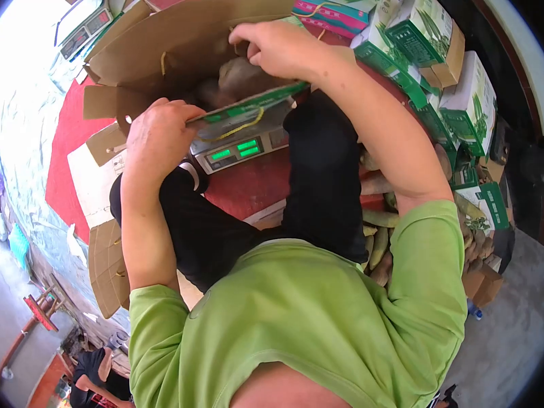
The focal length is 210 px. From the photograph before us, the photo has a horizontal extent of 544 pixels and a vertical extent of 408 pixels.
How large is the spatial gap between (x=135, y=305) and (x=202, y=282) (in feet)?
0.57

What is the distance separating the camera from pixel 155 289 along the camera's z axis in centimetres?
24.8

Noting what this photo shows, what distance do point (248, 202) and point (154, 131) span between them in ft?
1.78

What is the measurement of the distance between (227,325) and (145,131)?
0.776 ft

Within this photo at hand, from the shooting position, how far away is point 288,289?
0.24 metres

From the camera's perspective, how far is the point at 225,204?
711 millimetres

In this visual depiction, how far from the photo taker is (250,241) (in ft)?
1.50

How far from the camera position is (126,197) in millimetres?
188

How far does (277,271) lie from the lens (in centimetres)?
27.9

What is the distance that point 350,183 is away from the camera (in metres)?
0.35

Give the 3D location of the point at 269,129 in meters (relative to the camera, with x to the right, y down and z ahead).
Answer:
(-0.005, -0.211, 0.569)

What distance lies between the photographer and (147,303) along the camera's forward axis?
0.22 metres

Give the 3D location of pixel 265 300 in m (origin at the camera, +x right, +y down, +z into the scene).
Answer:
(-0.007, 0.117, 0.233)

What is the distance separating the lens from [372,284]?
25.8 centimetres

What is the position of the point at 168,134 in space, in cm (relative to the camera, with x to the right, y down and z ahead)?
(-10.9, -7.4, 19.1)
